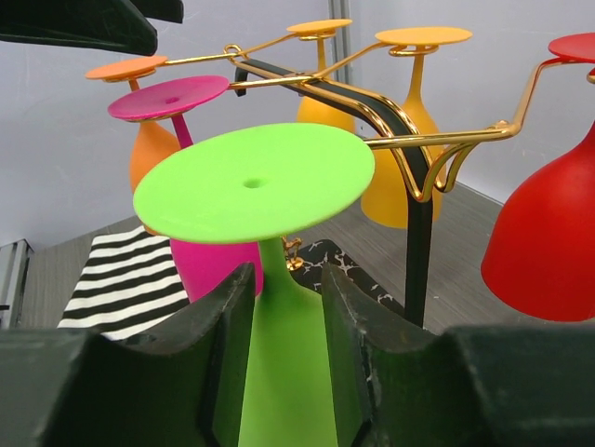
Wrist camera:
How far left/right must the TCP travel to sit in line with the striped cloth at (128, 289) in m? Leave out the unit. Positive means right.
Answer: -0.232
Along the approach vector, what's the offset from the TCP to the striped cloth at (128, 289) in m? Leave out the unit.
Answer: 0.184
